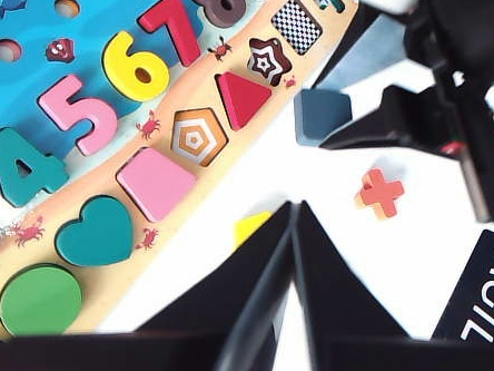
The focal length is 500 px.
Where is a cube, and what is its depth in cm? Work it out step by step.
Pixel: (324, 114)
Endpoints: (323, 89), (323, 142)
Size in the image = 142 - 89 = 53 px
Physical size ≈ 2.6 cm
Distance from the camera = focal length · physical size / size in the image = 500 · 2.6 / 53 = 24.5 cm
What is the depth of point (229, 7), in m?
0.34
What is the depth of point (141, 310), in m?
0.27
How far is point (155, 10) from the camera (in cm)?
30.5
